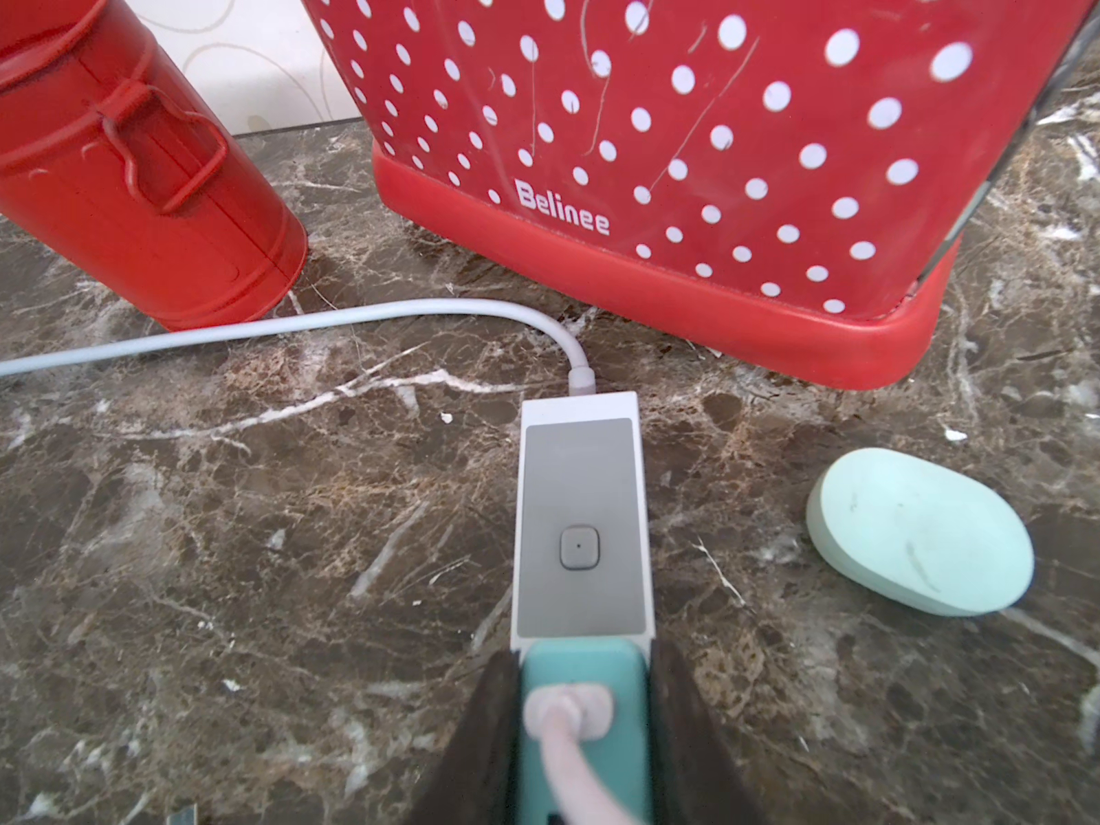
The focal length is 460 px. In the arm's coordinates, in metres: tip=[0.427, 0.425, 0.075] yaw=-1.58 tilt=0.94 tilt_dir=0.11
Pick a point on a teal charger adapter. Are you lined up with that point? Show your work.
Teal charger adapter: pixel (581, 685)
Where the gripper would land, going straight down: (587, 673)
Offset right in the image ≈ 0.002 m
Offset up in the image ≈ -0.001 m
Image right, in the arm's axes = (cos(yaw), sin(yaw)) = (cos(-1.58), sin(-1.58)) = (-0.009, -1.000)
Image up, in the arm's axes = (-sin(yaw), cos(yaw)) = (1.000, -0.009)
Move = offset right · image right + offset up · image up = 0.002 · (-0.009, -1.000) + (-0.001) · (1.000, -0.009) = (-0.001, -0.002) m
Goal = tip + move = (0.427, 0.425) + (-0.001, -0.002) = (0.426, 0.423) m
Distance to move = √((-0.001)² + (-0.002)²) = 0.002 m
Lined up (within 0.02 m)? 0.002 < 0.02, so yes
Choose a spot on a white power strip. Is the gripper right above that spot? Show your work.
White power strip: pixel (578, 500)
Where the gripper would land, going straight down: (587, 673)
Offset right in the image ≈ -0.010 m
Offset up in the image ≈ 0.046 m
Image right, in the arm's axes = (cos(yaw), sin(yaw)) = (cos(-1.58), sin(-1.58)) = (-0.009, -1.000)
Image up, in the arm's axes = (-sin(yaw), cos(yaw)) = (1.000, -0.009)
Move = offset right · image right + offset up · image up = -0.010 · (-0.009, -1.000) + 0.046 · (1.000, -0.009) = (0.046, 0.010) m
Goal = tip + move = (0.427, 0.425) + (0.046, 0.010) = (0.473, 0.435) m
Distance to move = √(0.046² + 0.010²) = 0.047 m
Lined up (within 0.02 m)? 0.047 ≥ 0.02, so no
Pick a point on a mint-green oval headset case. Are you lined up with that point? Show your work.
Mint-green oval headset case: pixel (918, 531)
Where the gripper would land, going straight down: (587, 673)
Offset right in the image ≈ 0.094 m
Offset up in the image ≈ 0.036 m
Image right, in the arm's axes = (cos(yaw), sin(yaw)) = (cos(-1.58), sin(-1.58)) = (-0.009, -1.000)
Image up, in the arm's axes = (-sin(yaw), cos(yaw)) = (1.000, -0.009)
Move = offset right · image right + offset up · image up = 0.094 · (-0.009, -1.000) + 0.036 · (1.000, -0.009) = (0.035, -0.094) m
Goal = tip + move = (0.427, 0.425) + (0.035, -0.094) = (0.462, 0.331) m
Distance to move = √(0.035² + (-0.094)²) = 0.100 m
Lined up (within 0.02 m)? 0.100 ≥ 0.02, so no
